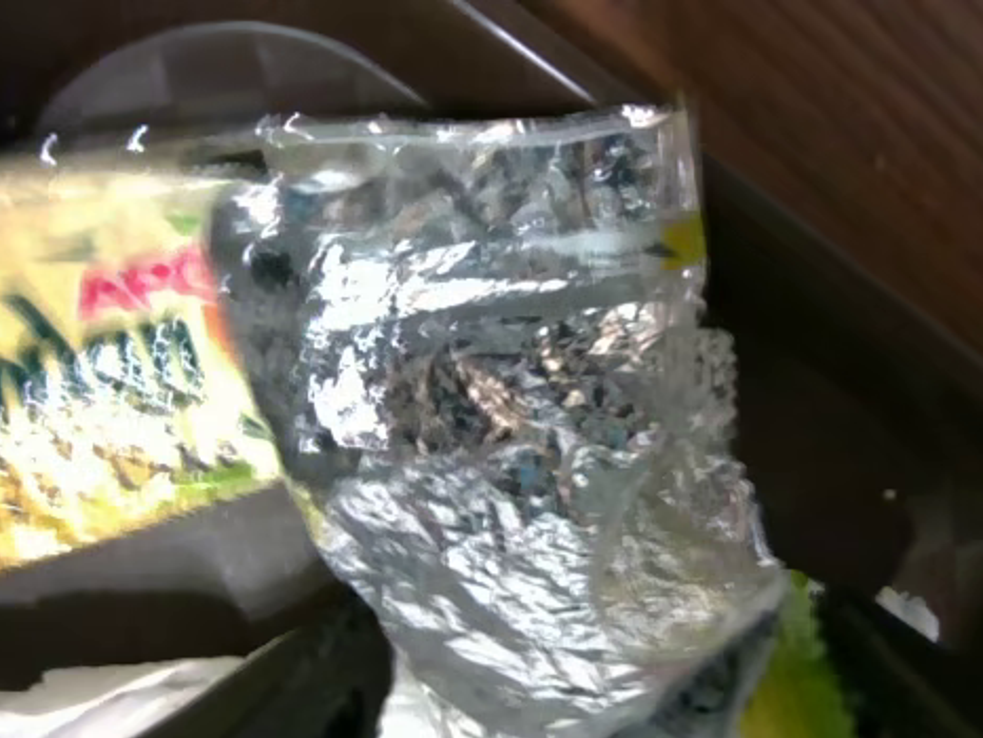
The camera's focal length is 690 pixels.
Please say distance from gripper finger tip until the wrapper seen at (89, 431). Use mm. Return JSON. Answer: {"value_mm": 70}
